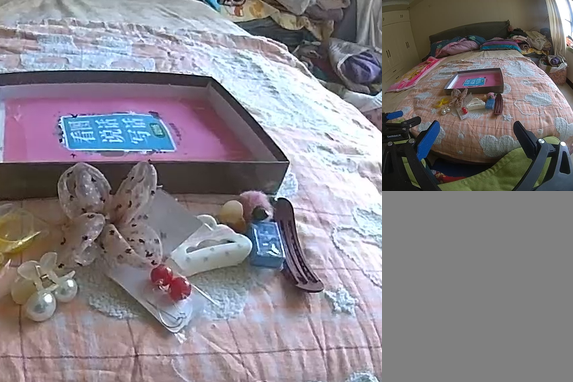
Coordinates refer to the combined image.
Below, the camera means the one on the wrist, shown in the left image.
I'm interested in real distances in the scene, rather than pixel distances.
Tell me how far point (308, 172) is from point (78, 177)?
0.980 ft

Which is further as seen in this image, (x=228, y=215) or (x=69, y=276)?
(x=228, y=215)

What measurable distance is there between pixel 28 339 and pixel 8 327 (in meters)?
0.017

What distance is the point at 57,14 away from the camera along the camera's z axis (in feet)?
3.031

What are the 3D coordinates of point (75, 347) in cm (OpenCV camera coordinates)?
(-7.5, 10.4, 25.3)

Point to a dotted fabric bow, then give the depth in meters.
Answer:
(111, 224), 0.325 meters

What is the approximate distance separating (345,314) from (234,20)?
165.5cm

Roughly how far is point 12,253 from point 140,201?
109 mm

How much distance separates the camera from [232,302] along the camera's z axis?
0.324 metres

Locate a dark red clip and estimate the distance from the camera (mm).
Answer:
(298,258), 375 mm

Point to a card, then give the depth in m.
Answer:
[166, 310], 0.292 m

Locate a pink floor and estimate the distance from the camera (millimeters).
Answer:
(131, 133), 473 millimeters

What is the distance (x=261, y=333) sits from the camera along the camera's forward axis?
0.307 m

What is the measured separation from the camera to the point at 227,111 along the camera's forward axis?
22.00 inches

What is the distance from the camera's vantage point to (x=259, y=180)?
43.2cm

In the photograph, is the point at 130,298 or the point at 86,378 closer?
the point at 86,378

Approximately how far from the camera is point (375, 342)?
33.4 cm

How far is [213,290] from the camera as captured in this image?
1.090 ft

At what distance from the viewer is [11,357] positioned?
233 millimetres

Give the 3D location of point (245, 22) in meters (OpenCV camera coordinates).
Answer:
(0.290, -0.766, 1.780)
